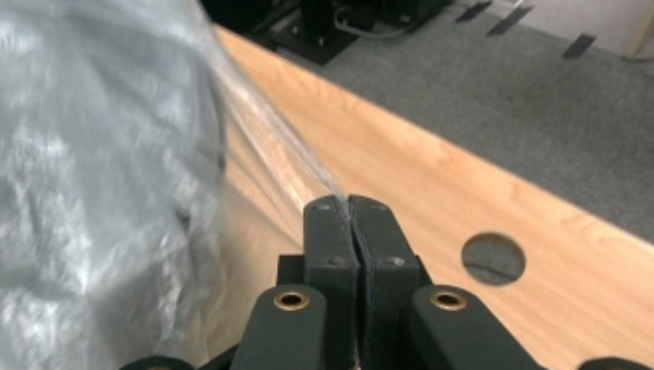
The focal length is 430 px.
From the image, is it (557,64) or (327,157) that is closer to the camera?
(327,157)

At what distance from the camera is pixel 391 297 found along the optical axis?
0.261 ft

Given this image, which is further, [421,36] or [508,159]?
[421,36]

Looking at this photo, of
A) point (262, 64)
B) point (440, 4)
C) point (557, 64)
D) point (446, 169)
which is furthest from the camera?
point (440, 4)

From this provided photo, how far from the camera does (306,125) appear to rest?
1.580 ft

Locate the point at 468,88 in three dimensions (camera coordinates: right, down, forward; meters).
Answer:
(0.461, -0.316, 1.443)

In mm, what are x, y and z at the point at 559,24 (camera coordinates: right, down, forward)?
(819, -564, 1575)

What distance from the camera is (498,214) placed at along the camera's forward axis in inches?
15.00

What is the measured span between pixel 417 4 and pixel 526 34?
0.403 meters

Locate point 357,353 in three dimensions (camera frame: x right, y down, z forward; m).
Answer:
(0.006, 0.033, 0.084)

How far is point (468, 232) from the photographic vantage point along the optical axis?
37.4 centimetres

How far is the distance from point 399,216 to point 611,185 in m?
1.011

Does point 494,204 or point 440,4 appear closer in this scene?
point 494,204

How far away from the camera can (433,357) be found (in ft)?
0.202

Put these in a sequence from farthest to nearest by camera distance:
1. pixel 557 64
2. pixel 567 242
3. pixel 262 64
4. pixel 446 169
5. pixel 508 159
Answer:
1. pixel 557 64
2. pixel 508 159
3. pixel 262 64
4. pixel 446 169
5. pixel 567 242

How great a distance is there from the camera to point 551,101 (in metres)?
1.358

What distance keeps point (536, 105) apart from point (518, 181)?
1.088 metres

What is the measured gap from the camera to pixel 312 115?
49.0cm

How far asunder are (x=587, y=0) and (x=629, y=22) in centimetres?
17.6

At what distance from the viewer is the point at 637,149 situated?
3.958 feet

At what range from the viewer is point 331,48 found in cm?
165.1

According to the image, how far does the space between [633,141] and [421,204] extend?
1.128 m

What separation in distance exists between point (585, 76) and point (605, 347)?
1342mm
